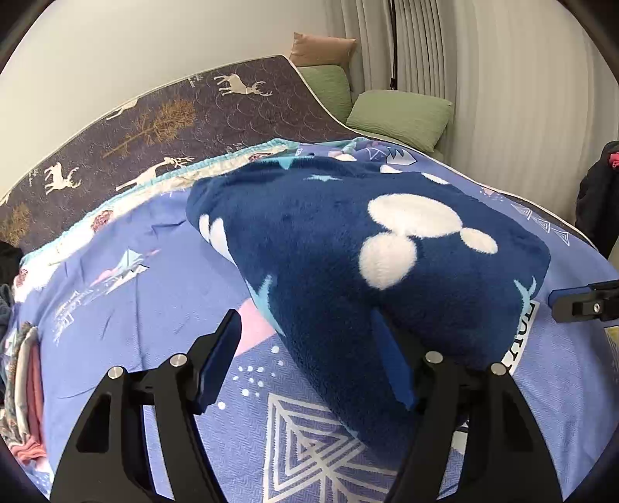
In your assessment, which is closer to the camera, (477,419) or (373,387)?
(477,419)

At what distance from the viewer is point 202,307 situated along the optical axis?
0.708ft

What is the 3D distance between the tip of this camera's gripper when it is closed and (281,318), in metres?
0.015

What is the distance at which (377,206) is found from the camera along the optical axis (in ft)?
0.451

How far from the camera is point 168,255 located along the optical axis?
0.989 ft

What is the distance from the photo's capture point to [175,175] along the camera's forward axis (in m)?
0.668

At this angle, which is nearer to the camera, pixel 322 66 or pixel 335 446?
pixel 335 446

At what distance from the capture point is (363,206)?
0.140m

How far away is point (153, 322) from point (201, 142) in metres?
0.827

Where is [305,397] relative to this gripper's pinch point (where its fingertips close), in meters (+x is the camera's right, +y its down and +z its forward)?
(-0.001, 0.067, 0.013)

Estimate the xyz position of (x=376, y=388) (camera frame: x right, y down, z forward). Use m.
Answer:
(0.033, 0.066, 0.097)

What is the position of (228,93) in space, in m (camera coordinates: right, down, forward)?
(-0.371, -0.736, 0.889)

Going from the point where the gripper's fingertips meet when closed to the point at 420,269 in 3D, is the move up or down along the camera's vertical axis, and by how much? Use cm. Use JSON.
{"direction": "up", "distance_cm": 2.6}

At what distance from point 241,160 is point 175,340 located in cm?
69.2

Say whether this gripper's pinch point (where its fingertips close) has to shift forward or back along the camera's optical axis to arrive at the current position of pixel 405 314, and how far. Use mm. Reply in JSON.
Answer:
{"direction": "back", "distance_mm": 29}

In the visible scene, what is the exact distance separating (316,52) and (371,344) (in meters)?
1.474

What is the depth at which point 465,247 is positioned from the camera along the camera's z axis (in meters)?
0.108

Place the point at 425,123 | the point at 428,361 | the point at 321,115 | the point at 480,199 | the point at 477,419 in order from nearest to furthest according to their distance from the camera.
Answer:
the point at 477,419 < the point at 428,361 < the point at 480,199 < the point at 425,123 < the point at 321,115

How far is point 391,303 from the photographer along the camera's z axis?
10.6cm

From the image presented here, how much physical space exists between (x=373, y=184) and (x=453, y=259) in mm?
87

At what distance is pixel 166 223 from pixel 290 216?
50.6cm

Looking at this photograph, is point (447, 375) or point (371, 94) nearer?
point (447, 375)

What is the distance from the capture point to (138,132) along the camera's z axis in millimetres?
739

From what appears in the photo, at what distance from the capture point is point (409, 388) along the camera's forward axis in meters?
0.065

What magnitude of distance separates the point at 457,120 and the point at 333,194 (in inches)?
46.96

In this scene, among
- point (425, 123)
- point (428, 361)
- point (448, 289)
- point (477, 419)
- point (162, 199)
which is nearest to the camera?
point (477, 419)

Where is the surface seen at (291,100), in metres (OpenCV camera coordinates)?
(-0.076, -0.729, 0.982)
